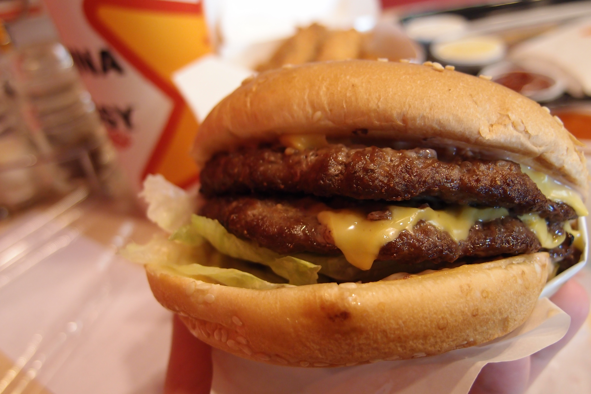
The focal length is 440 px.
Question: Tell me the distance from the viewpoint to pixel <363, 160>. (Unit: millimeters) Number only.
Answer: 111

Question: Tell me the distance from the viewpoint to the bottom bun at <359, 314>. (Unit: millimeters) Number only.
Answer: 100

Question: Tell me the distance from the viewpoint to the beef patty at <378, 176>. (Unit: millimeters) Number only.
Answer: 110

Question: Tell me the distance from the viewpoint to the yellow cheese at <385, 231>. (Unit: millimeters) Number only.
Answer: 109

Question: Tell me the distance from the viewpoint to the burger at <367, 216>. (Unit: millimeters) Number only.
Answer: 113

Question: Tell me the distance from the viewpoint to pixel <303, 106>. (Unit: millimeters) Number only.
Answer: 113

